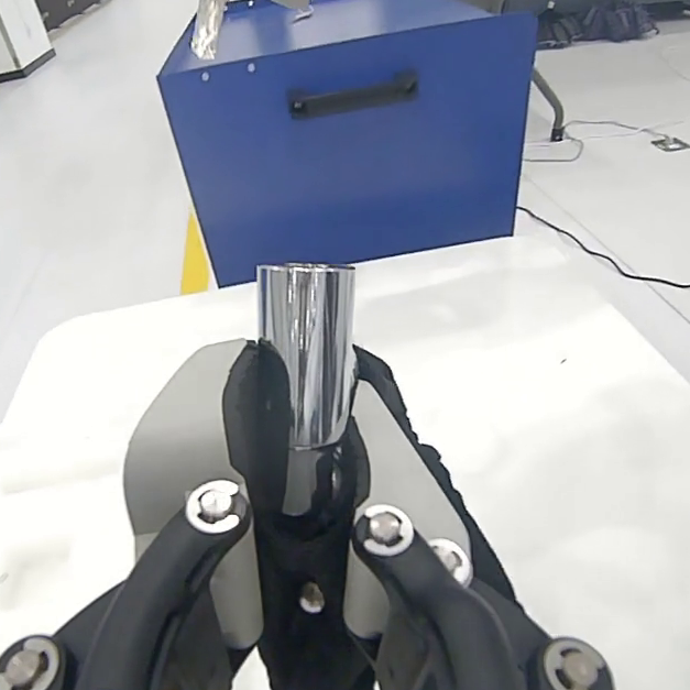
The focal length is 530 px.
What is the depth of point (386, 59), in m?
0.548
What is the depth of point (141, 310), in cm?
61.4
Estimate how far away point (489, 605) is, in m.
0.081
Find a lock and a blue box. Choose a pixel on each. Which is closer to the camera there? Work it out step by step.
Lock: pixel (306, 356), depth ≈ 11.0 cm
Blue box: pixel (348, 148), depth ≈ 59.5 cm
Compare the depths: 11.0 < 59.5
Answer: lock
